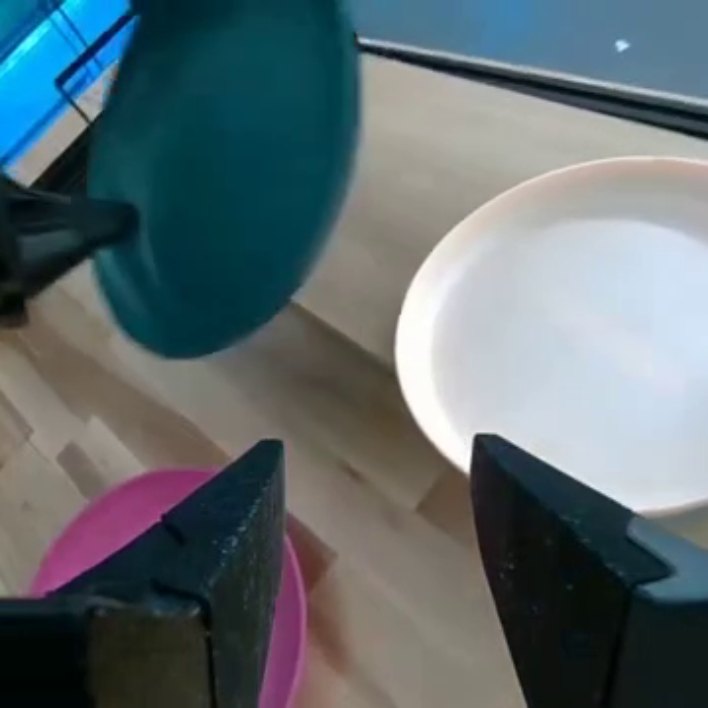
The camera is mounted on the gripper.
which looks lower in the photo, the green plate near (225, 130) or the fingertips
the fingertips

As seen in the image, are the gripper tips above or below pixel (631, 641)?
above

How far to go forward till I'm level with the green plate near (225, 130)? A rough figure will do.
0.24 meters

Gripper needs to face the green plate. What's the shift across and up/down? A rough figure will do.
0.06 meters left and 0.05 meters up

